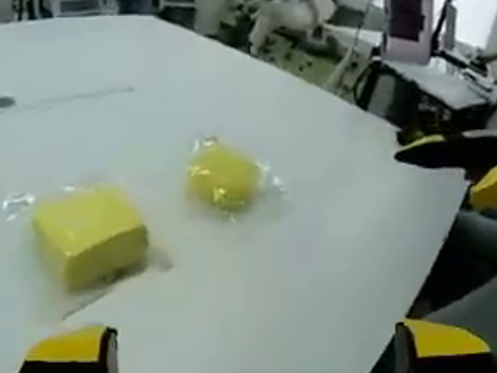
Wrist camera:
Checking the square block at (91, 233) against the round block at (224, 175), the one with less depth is the square block.
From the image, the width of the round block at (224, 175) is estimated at nine centimetres.
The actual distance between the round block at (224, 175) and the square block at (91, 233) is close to seventeen centimetres.
